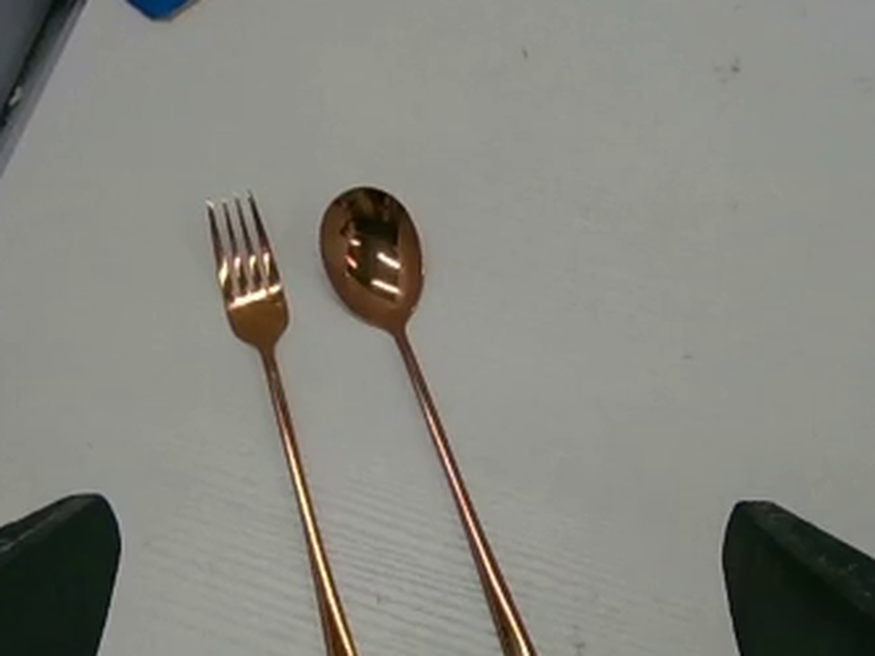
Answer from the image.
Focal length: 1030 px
### To get the copper fork at (249, 277) farther from the gripper, should someone slide it right or left in the camera image?
[a] left
[b] right
a

### If you kept only the pixel columns with index above width / 2, would the copper fork at (249, 277) still be visible?
[a] yes
[b] no
b

